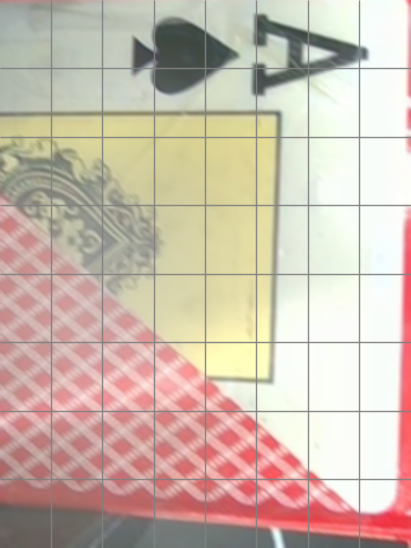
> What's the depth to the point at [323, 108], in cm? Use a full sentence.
From where the picture was taken, the point at [323, 108] is about 10.1 cm away.
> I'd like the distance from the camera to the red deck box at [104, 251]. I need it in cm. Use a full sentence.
Measured from the camera, the red deck box at [104, 251] is 10.7 cm away.
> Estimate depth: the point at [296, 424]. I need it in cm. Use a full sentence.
The distance between the lens and the point at [296, 424] is 10.1 cm.
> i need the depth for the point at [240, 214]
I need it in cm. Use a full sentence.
Looking through the camera, the point at [240, 214] is about 10.3 cm away.
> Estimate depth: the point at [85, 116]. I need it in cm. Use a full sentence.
The point at [85, 116] sits 10.8 cm from the camera.
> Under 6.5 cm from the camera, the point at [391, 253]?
no
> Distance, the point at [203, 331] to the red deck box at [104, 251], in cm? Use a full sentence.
distance from the point at [203, 331] to the red deck box at [104, 251] is roughly 1.5 cm
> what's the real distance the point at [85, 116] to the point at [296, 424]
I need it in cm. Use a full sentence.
The 3D distance between the point at [85, 116] and the point at [296, 424] comes to 4.4 cm.
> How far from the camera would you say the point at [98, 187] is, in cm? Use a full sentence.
Relative to the camera, the point at [98, 187] sits at a depth of 10.7 cm.
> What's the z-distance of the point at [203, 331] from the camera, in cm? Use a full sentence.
The z-distance from the camera to the point at [203, 331] is 10.4 cm.
